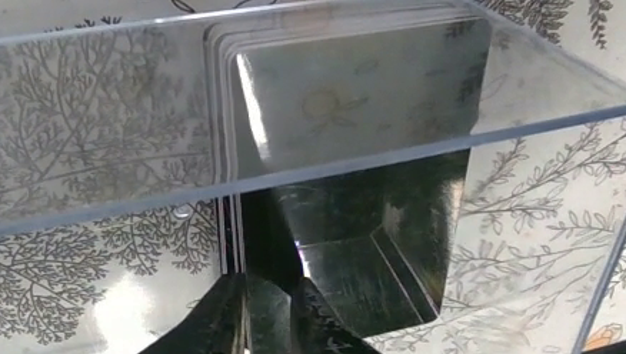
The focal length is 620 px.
What's the distance to the credit cards @ [352, 89] from the camera position? Answer: about 0.139 meters
Could you check which is nearer to the camera, the surface at [509, 241] or the surface at [262, 303]? Answer: the surface at [262, 303]
Is the surface at [383, 263] in excess of 0.11 meters from the lens? Return a boolean. Answer: true
Say the depth of the surface at [13, 307]. Answer: about 0.147 meters
Give the depth of the surface at [619, 139] relative to the camera. Answer: about 0.183 meters
